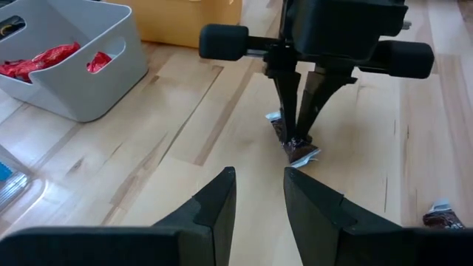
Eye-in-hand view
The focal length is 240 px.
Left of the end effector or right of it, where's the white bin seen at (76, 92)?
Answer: Left
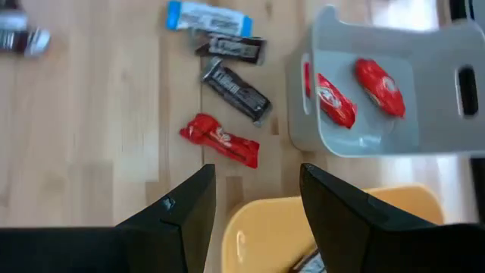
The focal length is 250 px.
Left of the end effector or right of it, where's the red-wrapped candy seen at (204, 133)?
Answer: Left
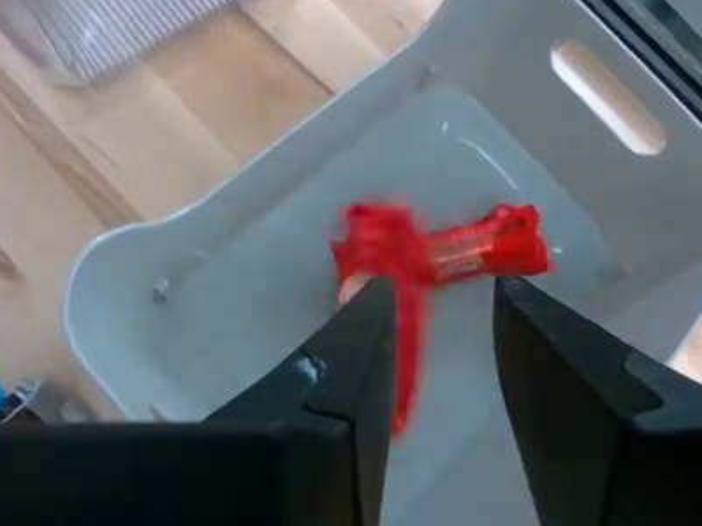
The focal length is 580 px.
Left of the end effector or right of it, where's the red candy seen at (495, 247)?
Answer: Right
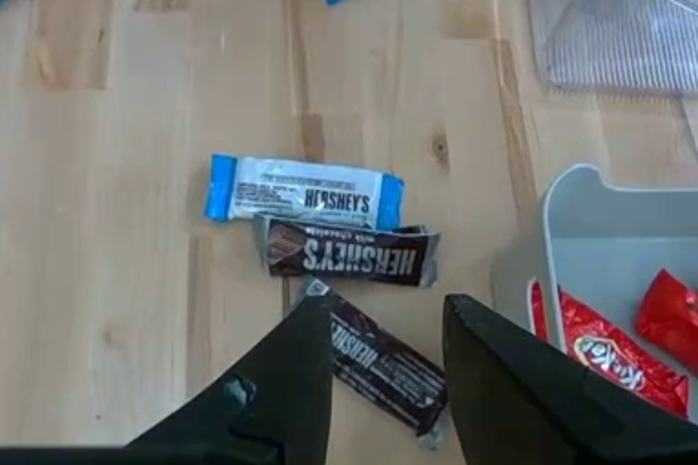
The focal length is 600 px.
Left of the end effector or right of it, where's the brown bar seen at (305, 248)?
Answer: Left
